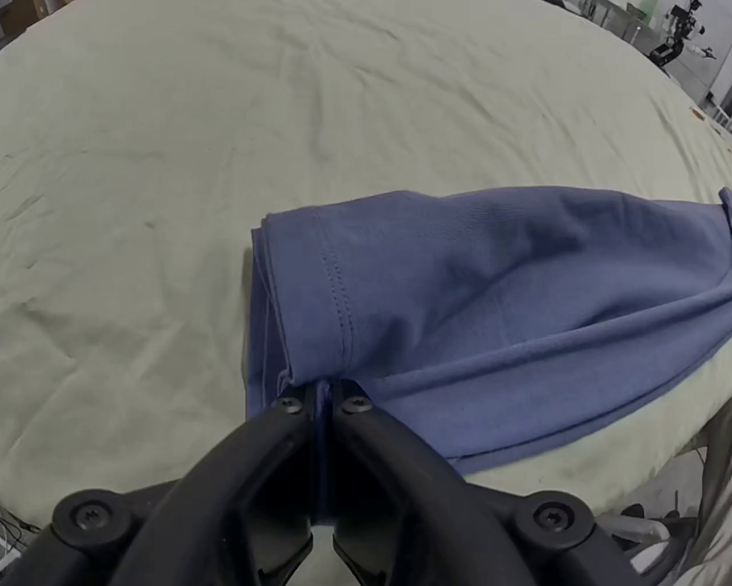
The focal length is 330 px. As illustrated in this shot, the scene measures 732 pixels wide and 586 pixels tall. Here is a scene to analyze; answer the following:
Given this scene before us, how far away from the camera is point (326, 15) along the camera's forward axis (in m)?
0.278

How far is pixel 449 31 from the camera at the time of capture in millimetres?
310

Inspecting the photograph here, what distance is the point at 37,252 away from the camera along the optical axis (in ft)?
0.378

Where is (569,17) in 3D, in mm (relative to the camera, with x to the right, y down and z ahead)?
(662, -776, 618)

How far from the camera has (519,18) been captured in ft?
1.431

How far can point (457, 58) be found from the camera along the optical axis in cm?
27.1

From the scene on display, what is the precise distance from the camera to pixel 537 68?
306 millimetres

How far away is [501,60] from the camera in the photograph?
29.4 cm

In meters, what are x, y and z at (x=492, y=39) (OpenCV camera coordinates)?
(0.184, -0.326, 0.327)

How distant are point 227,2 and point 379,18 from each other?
0.678 ft

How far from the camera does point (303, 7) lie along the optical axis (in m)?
0.287

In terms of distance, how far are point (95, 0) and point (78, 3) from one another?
0.083 metres

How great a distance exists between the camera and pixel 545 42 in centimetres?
38.4

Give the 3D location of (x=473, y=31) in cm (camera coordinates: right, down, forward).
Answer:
(16.0, -34.0, 32.9)
